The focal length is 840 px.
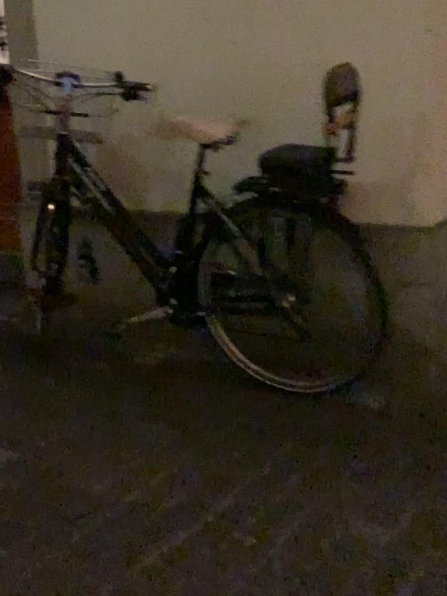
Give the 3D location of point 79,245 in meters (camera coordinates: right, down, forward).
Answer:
(-0.61, -0.22, 3.58)

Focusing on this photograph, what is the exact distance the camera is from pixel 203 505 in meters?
2.24

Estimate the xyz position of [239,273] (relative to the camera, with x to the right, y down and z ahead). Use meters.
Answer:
(0.06, -0.09, 3.10)

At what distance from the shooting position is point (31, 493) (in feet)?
7.63

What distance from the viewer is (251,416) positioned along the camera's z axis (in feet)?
9.07

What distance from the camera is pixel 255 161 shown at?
279 cm

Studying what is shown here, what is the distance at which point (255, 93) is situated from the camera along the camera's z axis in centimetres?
292

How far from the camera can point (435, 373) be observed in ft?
9.71

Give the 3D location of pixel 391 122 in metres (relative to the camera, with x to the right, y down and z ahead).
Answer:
(0.53, -0.56, 2.68)

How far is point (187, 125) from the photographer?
268cm

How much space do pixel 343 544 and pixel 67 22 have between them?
2280 millimetres

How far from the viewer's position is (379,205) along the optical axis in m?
2.76

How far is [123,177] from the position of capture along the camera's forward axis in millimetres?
3328

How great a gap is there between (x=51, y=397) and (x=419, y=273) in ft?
4.41

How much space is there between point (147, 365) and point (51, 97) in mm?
1171
